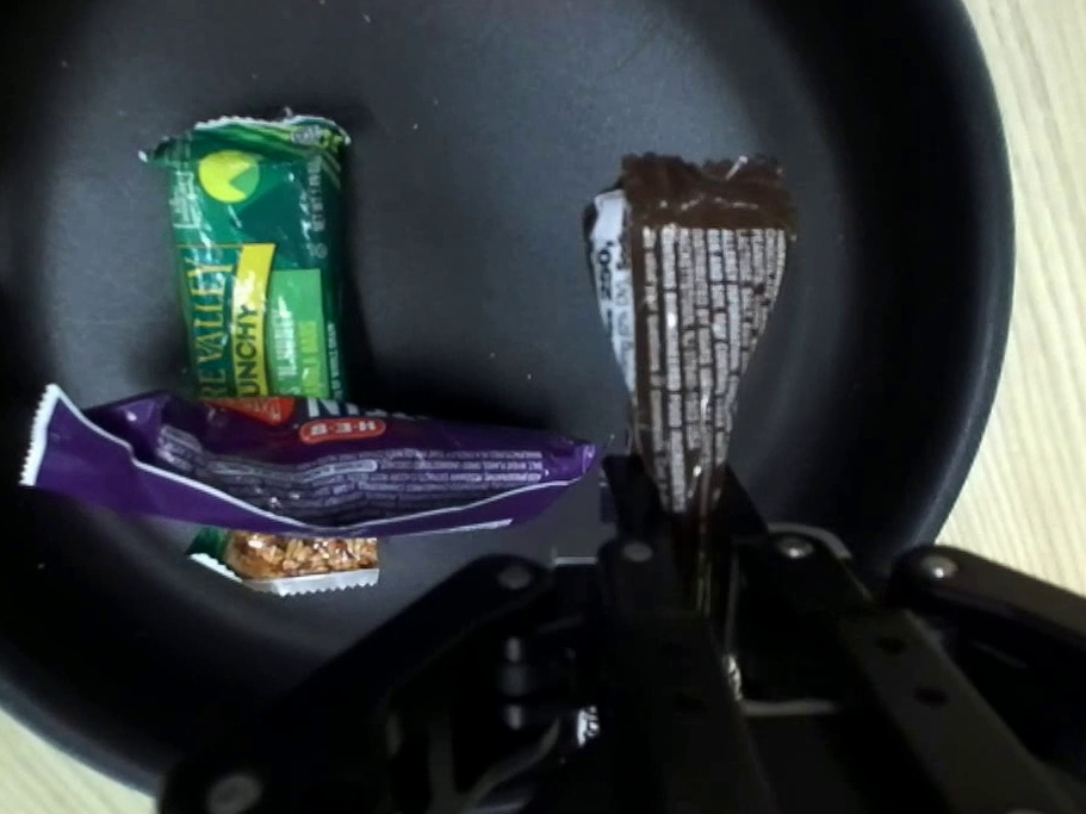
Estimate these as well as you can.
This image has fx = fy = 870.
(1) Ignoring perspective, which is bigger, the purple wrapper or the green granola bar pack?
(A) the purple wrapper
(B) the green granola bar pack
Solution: A
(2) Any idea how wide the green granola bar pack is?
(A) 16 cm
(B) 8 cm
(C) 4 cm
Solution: C
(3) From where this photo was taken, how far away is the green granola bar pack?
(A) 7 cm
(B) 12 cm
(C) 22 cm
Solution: C
